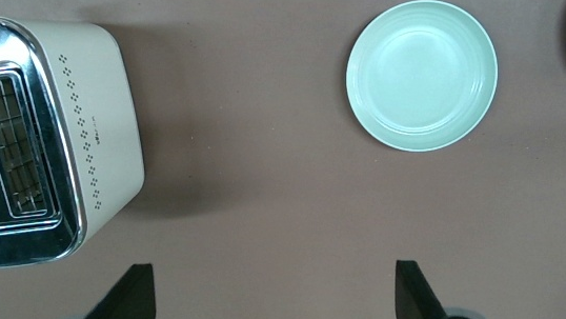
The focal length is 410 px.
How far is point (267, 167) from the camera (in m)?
0.58
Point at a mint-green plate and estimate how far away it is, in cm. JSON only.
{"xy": [422, 70], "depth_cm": 54.9}
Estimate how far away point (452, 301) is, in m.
0.62
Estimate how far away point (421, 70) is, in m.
0.55
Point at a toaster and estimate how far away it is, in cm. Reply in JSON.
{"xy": [53, 155], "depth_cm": 39.4}
